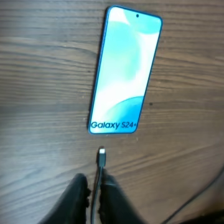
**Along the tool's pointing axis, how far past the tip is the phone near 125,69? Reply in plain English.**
17.8 centimeters or so.

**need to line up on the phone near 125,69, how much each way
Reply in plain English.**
It needs 3.6 centimeters to the right and 1.0 centimeters up.

